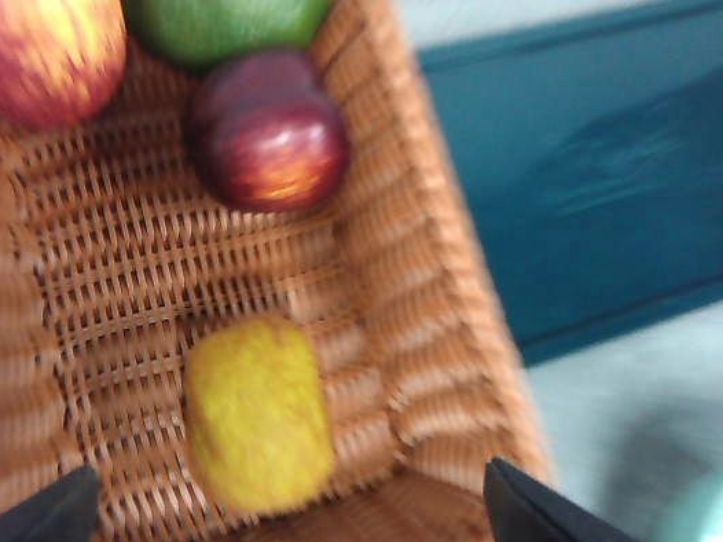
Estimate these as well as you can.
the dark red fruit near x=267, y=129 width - 6.1 centimetres.
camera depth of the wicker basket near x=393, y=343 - 26.0 centimetres.
